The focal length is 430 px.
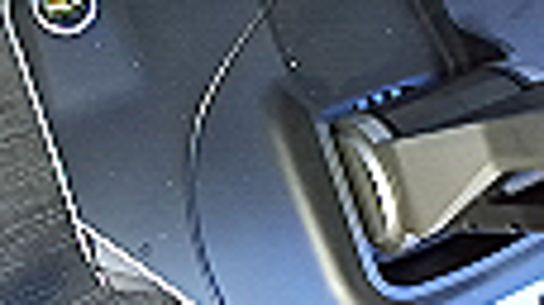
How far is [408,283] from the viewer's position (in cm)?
39.6

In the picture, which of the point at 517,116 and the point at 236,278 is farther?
the point at 236,278

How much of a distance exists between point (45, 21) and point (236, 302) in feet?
0.999

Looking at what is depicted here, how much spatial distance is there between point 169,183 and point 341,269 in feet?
0.574

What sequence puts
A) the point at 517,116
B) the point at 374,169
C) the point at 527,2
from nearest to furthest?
1. the point at 517,116
2. the point at 374,169
3. the point at 527,2

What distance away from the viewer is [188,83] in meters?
0.400

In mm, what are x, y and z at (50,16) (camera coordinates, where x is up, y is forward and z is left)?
(122, 383, 198)

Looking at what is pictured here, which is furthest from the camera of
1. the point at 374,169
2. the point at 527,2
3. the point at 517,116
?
the point at 527,2

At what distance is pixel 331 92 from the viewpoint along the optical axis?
0.450m

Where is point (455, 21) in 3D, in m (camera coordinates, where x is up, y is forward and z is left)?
(0.139, 0.466, -0.195)

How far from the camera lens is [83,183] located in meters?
0.370

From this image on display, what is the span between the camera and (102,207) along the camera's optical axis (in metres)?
0.369

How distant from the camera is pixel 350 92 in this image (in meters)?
0.453

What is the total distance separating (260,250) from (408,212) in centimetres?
13.9

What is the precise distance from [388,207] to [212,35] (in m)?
0.229

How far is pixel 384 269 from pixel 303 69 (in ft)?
0.712

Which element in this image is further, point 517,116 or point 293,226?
point 293,226

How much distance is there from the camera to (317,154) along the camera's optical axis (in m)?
0.380

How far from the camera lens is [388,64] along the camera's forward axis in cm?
46.9

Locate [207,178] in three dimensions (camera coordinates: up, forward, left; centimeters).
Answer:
(-2.4, 38.9, 5.9)

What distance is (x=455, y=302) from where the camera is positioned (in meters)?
0.407

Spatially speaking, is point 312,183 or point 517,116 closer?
point 517,116

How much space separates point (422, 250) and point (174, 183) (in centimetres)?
25.3
